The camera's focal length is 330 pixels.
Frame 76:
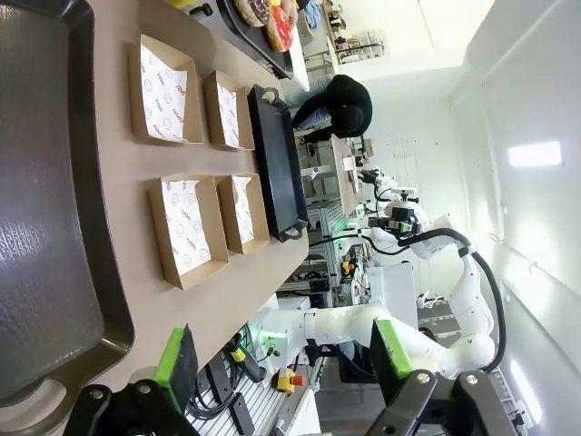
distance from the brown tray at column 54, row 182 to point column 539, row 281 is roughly 3377mm
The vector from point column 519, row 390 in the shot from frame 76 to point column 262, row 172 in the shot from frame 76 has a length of 3643mm.
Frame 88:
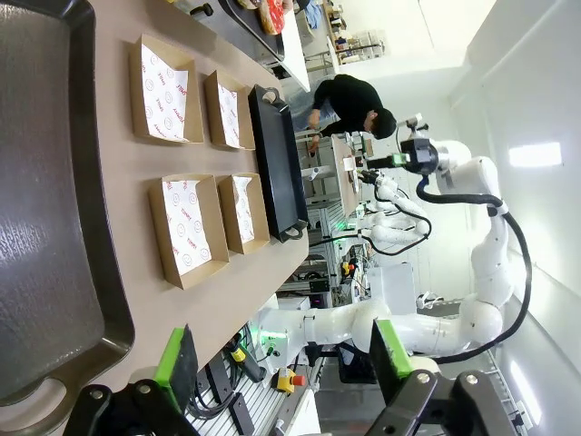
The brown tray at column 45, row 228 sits 240mm from the camera.
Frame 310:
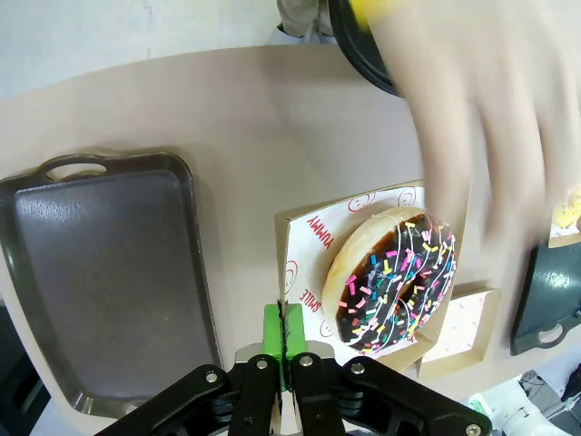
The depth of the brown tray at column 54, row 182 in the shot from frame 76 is 254mm.
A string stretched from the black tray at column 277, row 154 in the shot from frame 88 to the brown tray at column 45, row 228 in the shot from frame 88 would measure 686mm.
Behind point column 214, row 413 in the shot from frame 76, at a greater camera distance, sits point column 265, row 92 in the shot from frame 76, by 170mm.
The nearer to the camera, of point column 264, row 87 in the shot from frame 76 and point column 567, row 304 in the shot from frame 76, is point column 264, row 87 in the shot from frame 76.
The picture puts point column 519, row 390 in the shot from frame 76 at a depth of 2566mm.
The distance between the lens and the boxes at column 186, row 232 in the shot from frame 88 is 461mm.
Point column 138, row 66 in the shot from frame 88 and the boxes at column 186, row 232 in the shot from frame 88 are 242mm apart.
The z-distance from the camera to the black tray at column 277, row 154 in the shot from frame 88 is 873mm.
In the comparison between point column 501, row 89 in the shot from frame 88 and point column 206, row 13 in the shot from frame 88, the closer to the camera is point column 206, row 13 in the shot from frame 88.
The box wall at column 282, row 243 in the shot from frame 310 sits 143mm from the camera.
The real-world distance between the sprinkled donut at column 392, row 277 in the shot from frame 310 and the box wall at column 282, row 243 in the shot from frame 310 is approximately 59mm.
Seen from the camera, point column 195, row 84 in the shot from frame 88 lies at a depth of 474mm.
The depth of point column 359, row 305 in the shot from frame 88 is 947mm.
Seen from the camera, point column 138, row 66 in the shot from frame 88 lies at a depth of 361mm.
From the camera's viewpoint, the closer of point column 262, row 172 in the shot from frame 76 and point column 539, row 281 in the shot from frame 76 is point column 262, row 172 in the shot from frame 76.
